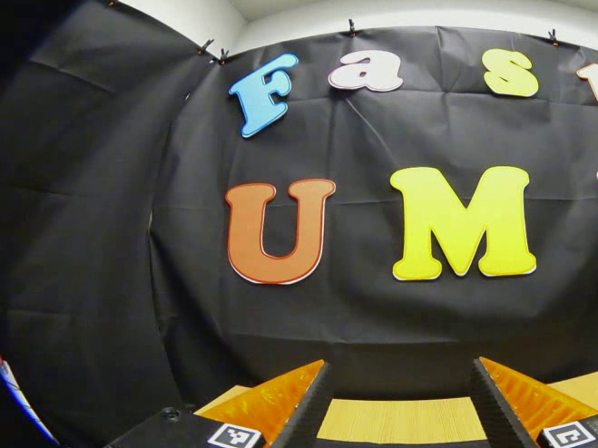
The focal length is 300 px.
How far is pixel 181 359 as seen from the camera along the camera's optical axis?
0.877 meters

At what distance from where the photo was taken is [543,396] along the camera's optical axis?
0.209 feet

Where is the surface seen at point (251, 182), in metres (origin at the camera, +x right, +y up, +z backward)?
(-0.138, 0.129, -0.806)

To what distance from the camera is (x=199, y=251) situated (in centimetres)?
86.6

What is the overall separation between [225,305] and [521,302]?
0.772 metres

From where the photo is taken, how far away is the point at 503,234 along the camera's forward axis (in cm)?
53.2

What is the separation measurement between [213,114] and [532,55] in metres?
1.072

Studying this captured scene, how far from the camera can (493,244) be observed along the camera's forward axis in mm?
538

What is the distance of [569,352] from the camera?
1.330 ft

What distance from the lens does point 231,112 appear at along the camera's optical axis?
2.929ft

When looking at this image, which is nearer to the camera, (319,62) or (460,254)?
(460,254)

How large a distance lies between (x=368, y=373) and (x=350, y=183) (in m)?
0.523

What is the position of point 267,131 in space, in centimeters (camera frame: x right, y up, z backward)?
(-11.0, 30.1, -82.1)

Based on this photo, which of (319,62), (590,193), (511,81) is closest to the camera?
(590,193)

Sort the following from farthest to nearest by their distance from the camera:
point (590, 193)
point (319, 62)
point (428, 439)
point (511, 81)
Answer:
point (319, 62) → point (511, 81) → point (590, 193) → point (428, 439)

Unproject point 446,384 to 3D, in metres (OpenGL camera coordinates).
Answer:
(0.314, -0.438, -0.521)

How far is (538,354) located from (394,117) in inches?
30.65

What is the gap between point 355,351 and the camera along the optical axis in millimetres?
613

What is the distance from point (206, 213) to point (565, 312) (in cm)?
103.3

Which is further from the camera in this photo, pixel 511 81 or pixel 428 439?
pixel 511 81

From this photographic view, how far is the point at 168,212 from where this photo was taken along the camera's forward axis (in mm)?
936

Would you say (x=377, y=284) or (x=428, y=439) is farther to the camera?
(x=377, y=284)

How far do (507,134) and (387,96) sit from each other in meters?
0.338
